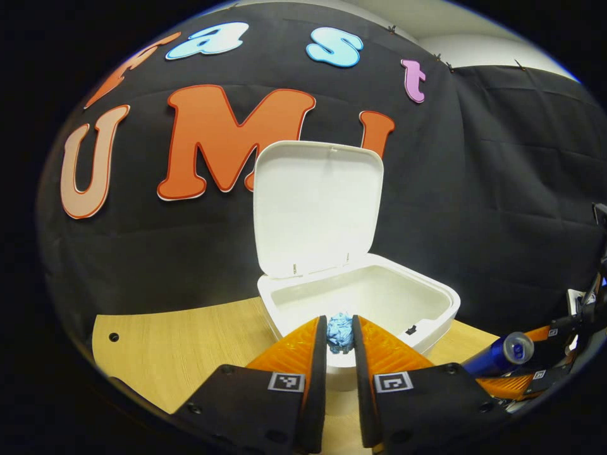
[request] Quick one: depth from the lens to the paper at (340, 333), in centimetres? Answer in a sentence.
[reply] In camera coordinates, the paper at (340, 333) has a depth of 11.9 centimetres.
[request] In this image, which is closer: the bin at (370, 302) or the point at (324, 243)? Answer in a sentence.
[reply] Between the bin at (370, 302) and the point at (324, 243), the lens is nearest to the point at (324, 243).
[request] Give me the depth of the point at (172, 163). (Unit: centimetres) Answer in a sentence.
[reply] From where the picture was taken, the point at (172, 163) is about 35.5 centimetres away.
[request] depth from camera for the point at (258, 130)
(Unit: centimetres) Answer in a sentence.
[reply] Looking through the camera, the point at (258, 130) is about 41.4 centimetres away.
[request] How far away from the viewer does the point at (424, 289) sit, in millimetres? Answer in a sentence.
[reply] The distance between the lens and the point at (424, 289) is 244 millimetres.
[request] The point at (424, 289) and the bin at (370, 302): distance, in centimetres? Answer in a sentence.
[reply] The point at (424, 289) and the bin at (370, 302) are 12.2 centimetres apart.
